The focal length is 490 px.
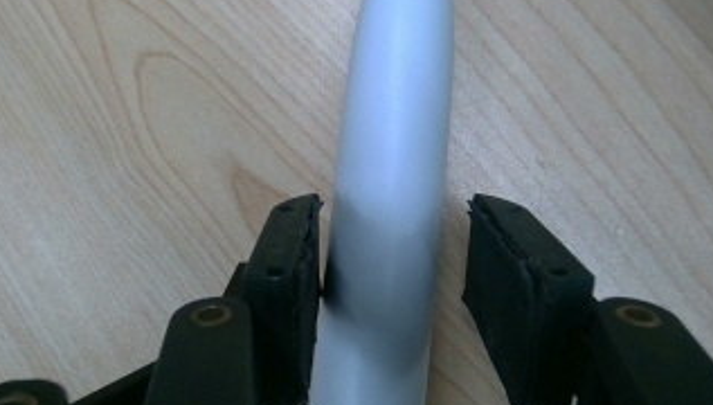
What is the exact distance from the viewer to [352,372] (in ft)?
0.277

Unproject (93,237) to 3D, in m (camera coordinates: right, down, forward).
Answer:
(-0.071, 0.009, 0.131)

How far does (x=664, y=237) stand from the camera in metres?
0.116

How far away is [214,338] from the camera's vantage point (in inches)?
2.49

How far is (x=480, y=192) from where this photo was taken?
12.1cm

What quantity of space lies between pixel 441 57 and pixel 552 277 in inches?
2.29

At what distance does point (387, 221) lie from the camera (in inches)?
4.01

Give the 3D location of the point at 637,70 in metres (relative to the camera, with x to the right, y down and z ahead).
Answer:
(0.069, -0.032, 0.119)

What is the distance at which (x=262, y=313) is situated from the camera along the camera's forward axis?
0.071 m

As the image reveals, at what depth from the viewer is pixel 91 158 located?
0.133 m

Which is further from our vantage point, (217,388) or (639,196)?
(639,196)

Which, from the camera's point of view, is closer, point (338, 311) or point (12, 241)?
point (338, 311)

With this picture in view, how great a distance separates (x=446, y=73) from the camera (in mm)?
108

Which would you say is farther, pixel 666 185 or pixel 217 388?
pixel 666 185

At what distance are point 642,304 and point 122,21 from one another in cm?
14.0

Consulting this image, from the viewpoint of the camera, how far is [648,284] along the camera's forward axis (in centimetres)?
11.6

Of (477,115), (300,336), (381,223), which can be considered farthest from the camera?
(477,115)

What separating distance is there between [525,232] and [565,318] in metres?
0.016

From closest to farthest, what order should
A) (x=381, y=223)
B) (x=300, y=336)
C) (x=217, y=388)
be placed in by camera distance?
(x=217, y=388), (x=300, y=336), (x=381, y=223)

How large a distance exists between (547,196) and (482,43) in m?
0.042

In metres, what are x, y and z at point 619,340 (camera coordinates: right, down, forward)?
(0.033, 0.018, 0.062)

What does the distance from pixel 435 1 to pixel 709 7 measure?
0.227ft

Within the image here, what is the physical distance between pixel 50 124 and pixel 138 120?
0.085 ft
